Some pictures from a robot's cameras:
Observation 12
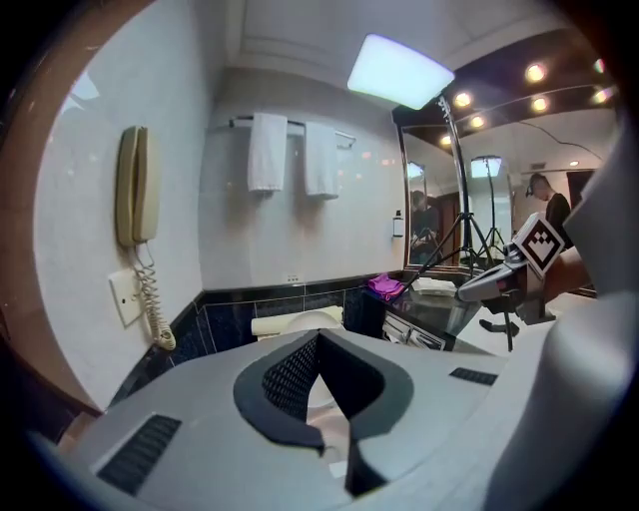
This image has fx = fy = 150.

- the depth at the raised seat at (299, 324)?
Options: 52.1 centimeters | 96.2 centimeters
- 52.1 centimeters
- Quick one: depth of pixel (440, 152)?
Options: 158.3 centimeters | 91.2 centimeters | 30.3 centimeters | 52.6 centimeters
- 91.2 centimeters
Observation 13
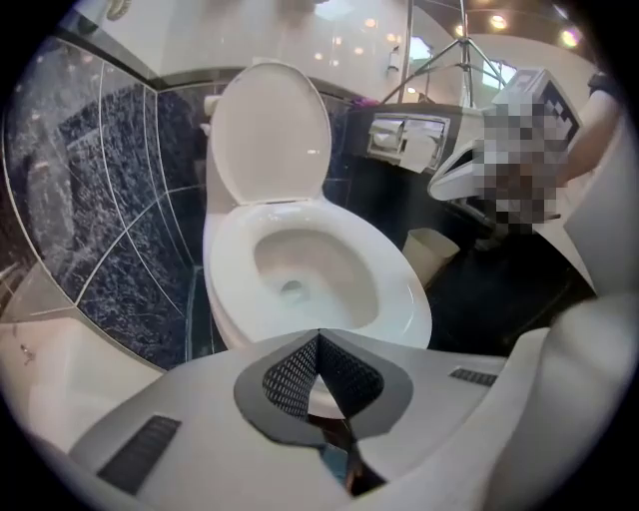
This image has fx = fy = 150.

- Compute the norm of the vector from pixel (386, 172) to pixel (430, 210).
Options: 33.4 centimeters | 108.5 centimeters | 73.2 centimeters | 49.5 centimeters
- 33.4 centimeters
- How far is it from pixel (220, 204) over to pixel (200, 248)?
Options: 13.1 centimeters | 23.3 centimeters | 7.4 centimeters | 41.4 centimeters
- 41.4 centimeters
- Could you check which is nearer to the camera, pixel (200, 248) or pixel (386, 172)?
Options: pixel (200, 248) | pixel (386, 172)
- pixel (200, 248)
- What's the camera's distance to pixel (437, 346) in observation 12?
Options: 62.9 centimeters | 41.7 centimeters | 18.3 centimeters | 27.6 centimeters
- 41.7 centimeters
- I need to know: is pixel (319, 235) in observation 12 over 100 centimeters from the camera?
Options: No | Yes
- No
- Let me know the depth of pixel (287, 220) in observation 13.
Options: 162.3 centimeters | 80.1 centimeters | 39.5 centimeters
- 39.5 centimeters
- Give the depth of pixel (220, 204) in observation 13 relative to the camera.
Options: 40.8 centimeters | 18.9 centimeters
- 40.8 centimeters
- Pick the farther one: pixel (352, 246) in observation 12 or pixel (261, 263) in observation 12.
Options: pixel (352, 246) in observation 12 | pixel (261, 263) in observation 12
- pixel (352, 246) in observation 12
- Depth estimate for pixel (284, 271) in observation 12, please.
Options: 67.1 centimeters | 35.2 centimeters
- 67.1 centimeters
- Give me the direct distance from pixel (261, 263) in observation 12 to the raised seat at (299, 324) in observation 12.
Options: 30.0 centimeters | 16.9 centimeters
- 30.0 centimeters
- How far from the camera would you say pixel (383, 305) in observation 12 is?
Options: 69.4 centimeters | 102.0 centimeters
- 69.4 centimeters
